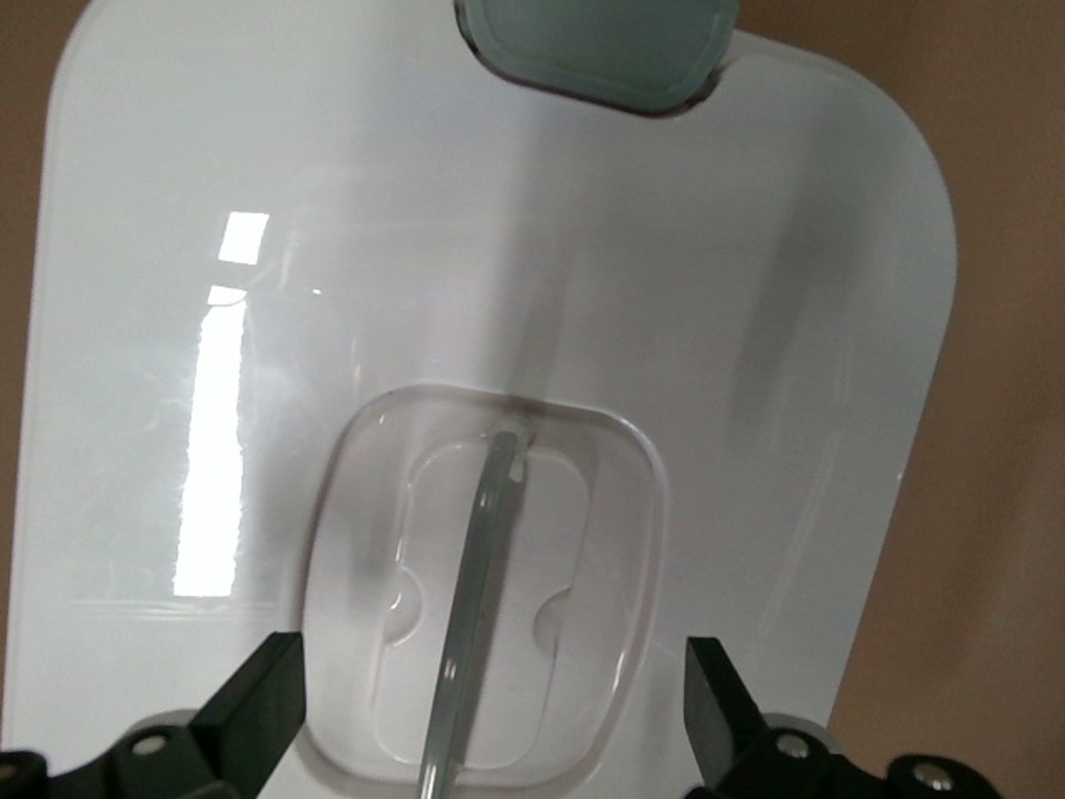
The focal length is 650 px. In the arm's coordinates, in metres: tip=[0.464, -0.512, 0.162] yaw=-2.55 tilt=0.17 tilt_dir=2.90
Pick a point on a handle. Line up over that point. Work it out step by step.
Handle: at (483, 568)
Going straight down, the gripper lands at: (491, 594)
Error right in the image ≈ -0.003 m
Error up in the image ≈ 0.010 m
Image right, in the arm's axes = (cos(yaw), sin(yaw)) = (cos(-2.55), sin(-2.55)) = (-0.830, -0.558)
Image up, in the arm's axes = (-sin(yaw), cos(yaw)) = (0.558, -0.830)
Move = error right × image right + error up × image up = -0.003 × (-0.830, -0.558) + 0.010 × (0.558, -0.830) = (0.008, -0.007) m
Target = tip + move = (0.464, -0.512) + (0.008, -0.007) = (0.472, -0.519) m
Length of the move = √(0.008² + (-0.007)²) = 0.011 m
Lined up already (within 0.02 m)? 0.011 < 0.02, so yes
